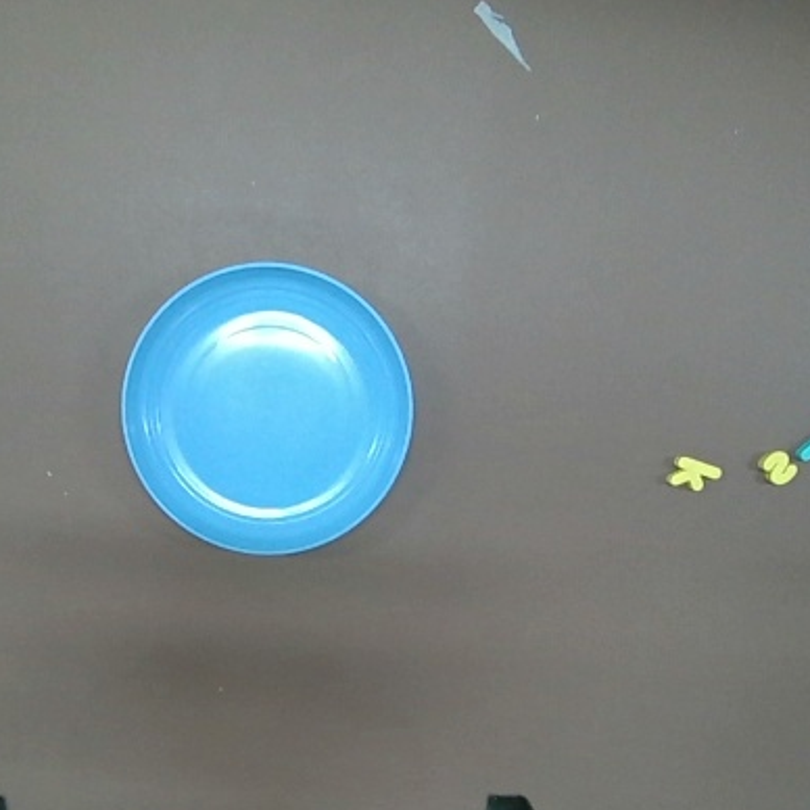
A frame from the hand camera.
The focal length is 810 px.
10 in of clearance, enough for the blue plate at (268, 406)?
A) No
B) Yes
B
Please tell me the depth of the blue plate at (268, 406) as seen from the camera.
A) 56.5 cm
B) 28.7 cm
A
